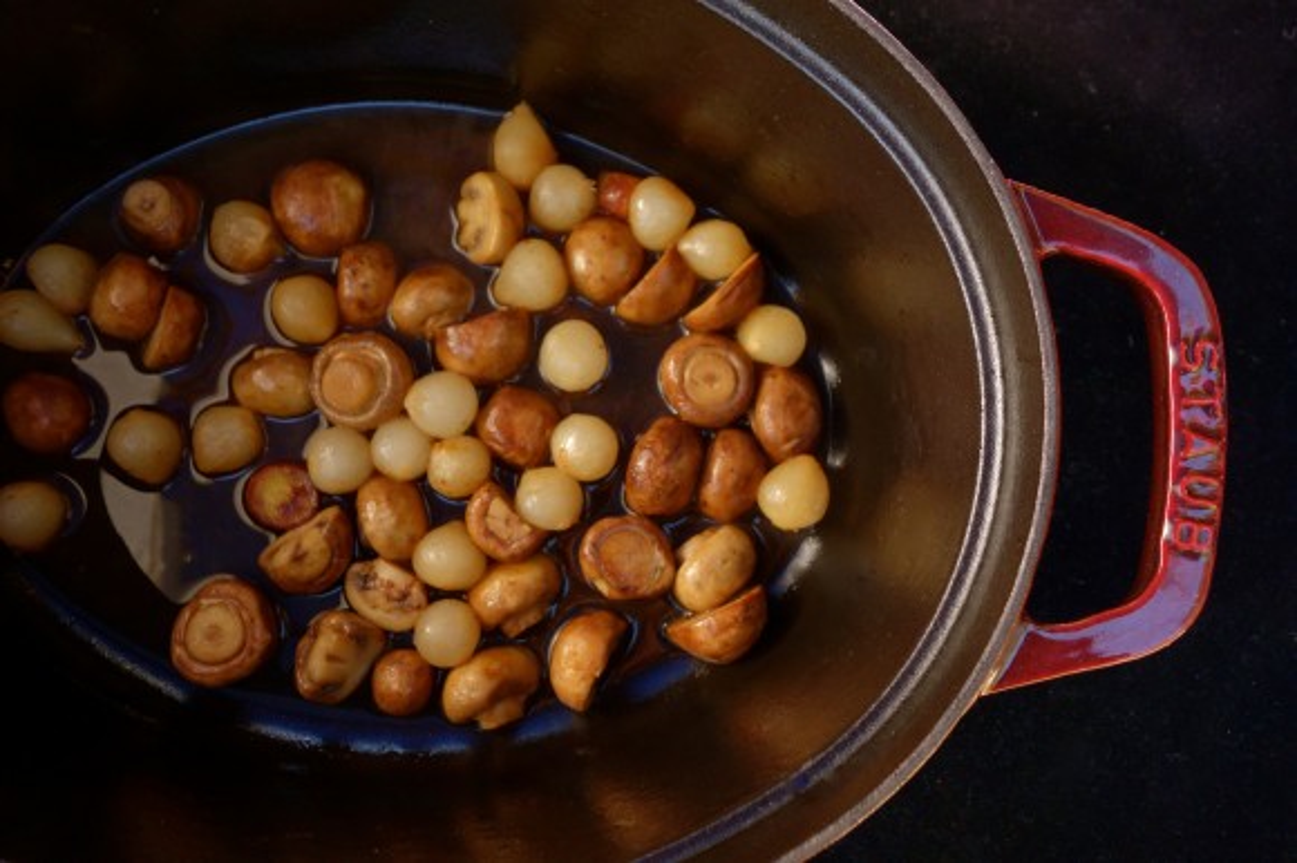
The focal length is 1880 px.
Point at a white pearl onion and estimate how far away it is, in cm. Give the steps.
Position in the image: (522, 146)
Endpoints: (522, 103), (522, 188)
Apparent size = 188 - 103 = 85 px
Real size ≈ 2.4 cm
Distance = focal length · real size / apparent size = 1880 · 2.4 / 85 = 53.1 cm
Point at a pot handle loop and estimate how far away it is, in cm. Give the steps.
Position in the image: (1172, 448)
Endpoints: (1137, 658), (1150, 238)
Apparent size = √((1150 - 1137)² + (658 - 238)²) = 420 px
Real size ≈ 10.3 cm
Distance = focal length · real size / apparent size = 1880 · 10.3 / 420 = 46.1 cm
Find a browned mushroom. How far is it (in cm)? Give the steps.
Position in the image: (224, 633)
Endpoints: (184, 676), (260, 591)
Apparent size = √((260 - 184)² + (676 - 591)²) = 114 px
Real size ≈ 3.2 cm
Distance = focal length · real size / apparent size = 1880 · 3.2 / 114 = 52.8 cm
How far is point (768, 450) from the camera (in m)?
0.54
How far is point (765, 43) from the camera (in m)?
0.48
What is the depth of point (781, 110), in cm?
50.6
